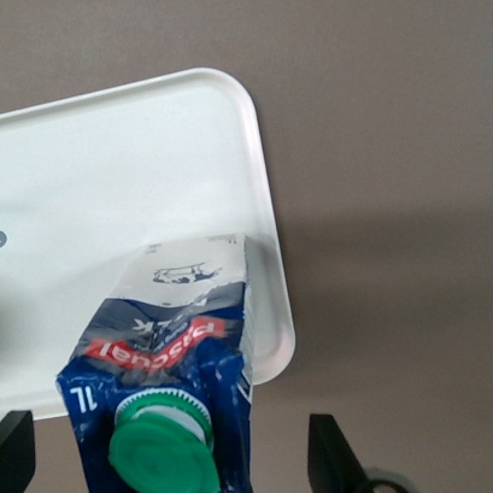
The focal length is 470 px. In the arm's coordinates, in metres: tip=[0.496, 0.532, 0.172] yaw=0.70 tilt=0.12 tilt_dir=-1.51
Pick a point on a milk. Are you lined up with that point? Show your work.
Milk: at (168, 412)
Spot straight below the gripper: (176, 425)
Offset right in the image ≈ 0.001 m
Offset up in the image ≈ 0.019 m
Image right, in the arm's axes = (cos(yaw), sin(yaw)) = (cos(0.70), sin(0.70)) = (0.765, 0.644)
Image up, in the arm's axes = (-sin(yaw), cos(yaw)) = (-0.644, 0.765)
Move = offset right · image right + offset up · image up = 0.001 · (0.765, 0.644) + 0.019 · (-0.644, 0.765) = (-0.011, 0.015) m
Goal = tip + move = (0.496, 0.532) + (-0.011, 0.015) = (0.485, 0.547) m
Length of the move = √((-0.011)² + 0.015²) = 0.019 m
Lined up (within 0.02 m)? 0.019 < 0.02, so yes
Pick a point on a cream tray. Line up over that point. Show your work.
Cream tray: at (121, 146)
Spot straight below the gripper: (176, 425)
Offset right in the image ≈ -0.055 m
Offset up in the image ≈ 0.100 m
Image right, in the arm's axes = (cos(yaw), sin(yaw)) = (cos(0.70), sin(0.70)) = (0.765, 0.644)
Image up, in the arm's axes = (-sin(yaw), cos(yaw)) = (-0.644, 0.765)
Move = offset right · image right + offset up · image up = -0.055 · (0.765, 0.644) + 0.100 · (-0.644, 0.765) = (-0.106, 0.041) m
Goal = tip + move = (0.496, 0.532) + (-0.106, 0.041) = (0.390, 0.573) m
Length of the move = √((-0.106)² + 0.041²) = 0.114 m
Lined up to begin with (within 0.02 m)? 0.114 ≥ 0.02, so no
